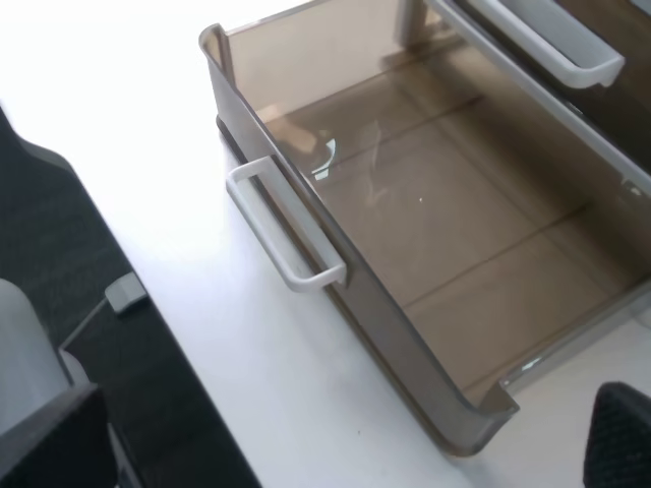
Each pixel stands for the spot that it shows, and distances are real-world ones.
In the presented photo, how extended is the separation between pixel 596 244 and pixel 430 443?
7.67 inches

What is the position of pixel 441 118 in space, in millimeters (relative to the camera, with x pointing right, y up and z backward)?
(94, 105, -514)

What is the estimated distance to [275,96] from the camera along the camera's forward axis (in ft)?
1.687

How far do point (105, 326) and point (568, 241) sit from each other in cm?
92.1

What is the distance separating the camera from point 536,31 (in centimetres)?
38.6

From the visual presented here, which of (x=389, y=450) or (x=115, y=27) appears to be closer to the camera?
(x=389, y=450)

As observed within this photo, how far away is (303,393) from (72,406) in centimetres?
30.1

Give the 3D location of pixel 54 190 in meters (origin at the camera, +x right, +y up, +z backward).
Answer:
(-0.582, 0.116, -1.331)

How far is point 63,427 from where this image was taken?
0.319 feet

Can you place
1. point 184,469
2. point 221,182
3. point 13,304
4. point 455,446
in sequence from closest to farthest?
1. point 455,446
2. point 221,182
3. point 13,304
4. point 184,469

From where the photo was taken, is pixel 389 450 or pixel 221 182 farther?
pixel 221 182

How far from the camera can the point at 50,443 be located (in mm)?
93

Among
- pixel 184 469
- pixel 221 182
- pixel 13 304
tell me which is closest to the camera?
pixel 221 182

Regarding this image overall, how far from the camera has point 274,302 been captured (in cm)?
42.5

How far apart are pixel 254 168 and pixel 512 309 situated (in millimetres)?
200

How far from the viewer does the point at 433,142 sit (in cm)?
50.0

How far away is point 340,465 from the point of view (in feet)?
1.223

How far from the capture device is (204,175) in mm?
476

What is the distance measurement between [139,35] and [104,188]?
0.546ft

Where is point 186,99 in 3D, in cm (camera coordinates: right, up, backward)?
(-11.6, 12.1, -51.4)

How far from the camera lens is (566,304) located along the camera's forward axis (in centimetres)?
42.9

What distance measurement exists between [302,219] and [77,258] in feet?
3.206
